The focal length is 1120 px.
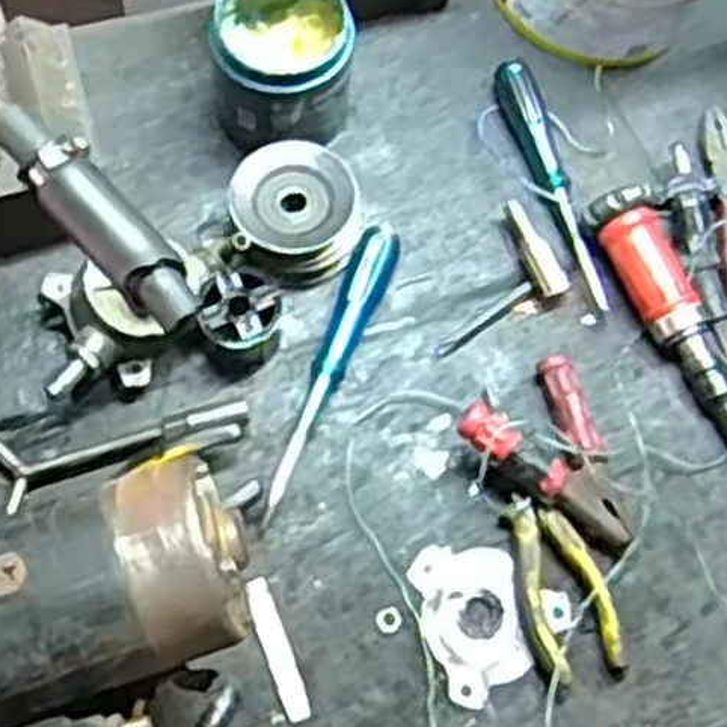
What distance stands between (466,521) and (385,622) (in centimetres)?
7.6

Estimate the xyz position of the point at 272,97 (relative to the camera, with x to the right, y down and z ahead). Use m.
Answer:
(-0.058, -0.169, 0.698)

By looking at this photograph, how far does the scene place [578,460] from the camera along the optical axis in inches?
26.55

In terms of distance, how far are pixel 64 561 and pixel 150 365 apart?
0.814ft

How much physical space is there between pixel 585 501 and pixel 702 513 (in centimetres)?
8.0

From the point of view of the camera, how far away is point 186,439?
0.672m

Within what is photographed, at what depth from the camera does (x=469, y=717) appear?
650 millimetres

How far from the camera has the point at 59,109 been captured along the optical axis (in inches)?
26.43

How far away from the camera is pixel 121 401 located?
70.3cm

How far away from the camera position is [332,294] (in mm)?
723

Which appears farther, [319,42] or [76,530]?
[319,42]

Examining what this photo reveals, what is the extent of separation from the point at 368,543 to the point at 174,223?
248mm

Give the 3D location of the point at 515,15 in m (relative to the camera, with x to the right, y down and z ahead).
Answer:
(0.112, -0.256, 0.801)

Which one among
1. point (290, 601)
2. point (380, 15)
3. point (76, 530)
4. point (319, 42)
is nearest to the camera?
point (76, 530)

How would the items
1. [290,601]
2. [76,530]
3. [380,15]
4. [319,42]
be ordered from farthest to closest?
[380,15], [319,42], [290,601], [76,530]

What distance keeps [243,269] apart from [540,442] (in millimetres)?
205

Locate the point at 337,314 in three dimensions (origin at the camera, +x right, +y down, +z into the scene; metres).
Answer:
(-0.017, -0.032, 0.704)

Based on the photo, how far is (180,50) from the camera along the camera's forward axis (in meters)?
0.782

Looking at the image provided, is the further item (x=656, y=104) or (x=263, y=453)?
(x=656, y=104)

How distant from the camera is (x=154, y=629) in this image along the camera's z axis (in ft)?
1.493

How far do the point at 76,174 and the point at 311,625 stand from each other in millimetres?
304

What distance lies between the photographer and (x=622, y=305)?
0.732 m

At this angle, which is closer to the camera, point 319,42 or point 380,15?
point 319,42
